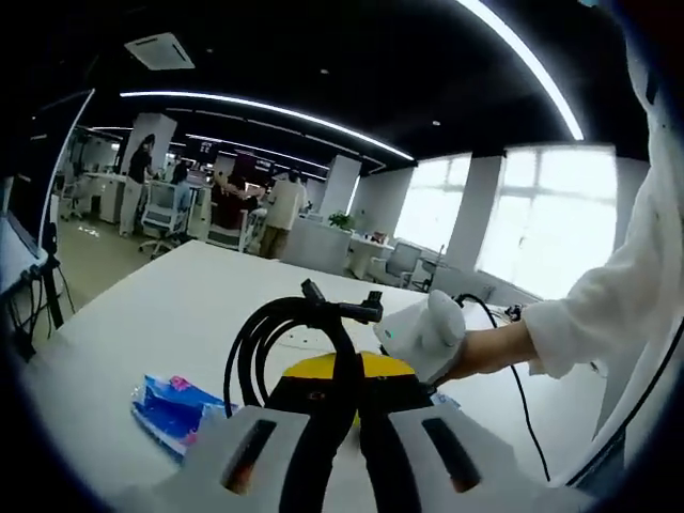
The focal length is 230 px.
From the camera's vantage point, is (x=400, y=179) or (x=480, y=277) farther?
(x=400, y=179)

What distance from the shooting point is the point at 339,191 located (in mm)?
5662

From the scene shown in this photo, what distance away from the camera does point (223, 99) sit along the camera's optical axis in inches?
119.75

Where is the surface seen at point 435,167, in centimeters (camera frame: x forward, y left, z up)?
(393.4, -167.1, 167.4)

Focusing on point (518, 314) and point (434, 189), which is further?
point (434, 189)

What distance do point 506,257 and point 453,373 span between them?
2.691m

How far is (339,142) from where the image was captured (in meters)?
5.107

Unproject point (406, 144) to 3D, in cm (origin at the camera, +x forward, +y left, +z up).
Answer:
(422.5, -119.5, 227.1)

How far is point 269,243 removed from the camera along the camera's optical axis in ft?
9.007

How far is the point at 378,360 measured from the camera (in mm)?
96

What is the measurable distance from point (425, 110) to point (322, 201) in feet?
11.368

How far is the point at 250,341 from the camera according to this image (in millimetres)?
127

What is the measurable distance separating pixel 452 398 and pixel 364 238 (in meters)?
3.485

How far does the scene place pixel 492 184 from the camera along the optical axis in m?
2.575

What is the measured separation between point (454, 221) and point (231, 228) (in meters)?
3.019

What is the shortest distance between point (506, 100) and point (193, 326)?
10.848 ft

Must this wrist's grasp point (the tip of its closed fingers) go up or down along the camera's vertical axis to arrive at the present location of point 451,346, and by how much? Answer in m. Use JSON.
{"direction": "down", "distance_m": 0.027}

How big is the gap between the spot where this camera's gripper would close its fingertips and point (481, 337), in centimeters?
16.2

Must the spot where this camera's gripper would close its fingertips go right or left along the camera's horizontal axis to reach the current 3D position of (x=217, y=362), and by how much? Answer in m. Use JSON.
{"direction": "left", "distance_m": 0.220}

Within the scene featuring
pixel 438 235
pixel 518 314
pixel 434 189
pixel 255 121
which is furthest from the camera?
pixel 255 121

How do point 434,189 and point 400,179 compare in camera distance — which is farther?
point 400,179

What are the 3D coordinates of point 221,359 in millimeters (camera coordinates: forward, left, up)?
(313, 221, -183)

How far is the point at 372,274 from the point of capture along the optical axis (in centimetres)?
334.1

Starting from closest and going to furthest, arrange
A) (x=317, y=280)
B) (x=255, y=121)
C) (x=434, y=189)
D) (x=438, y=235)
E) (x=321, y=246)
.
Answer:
(x=317, y=280)
(x=321, y=246)
(x=438, y=235)
(x=434, y=189)
(x=255, y=121)

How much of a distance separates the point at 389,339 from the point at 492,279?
2.726 meters

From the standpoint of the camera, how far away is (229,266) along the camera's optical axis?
0.729 meters

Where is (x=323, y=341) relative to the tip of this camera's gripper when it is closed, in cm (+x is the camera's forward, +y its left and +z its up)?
(36.6, 5.8, -15.2)
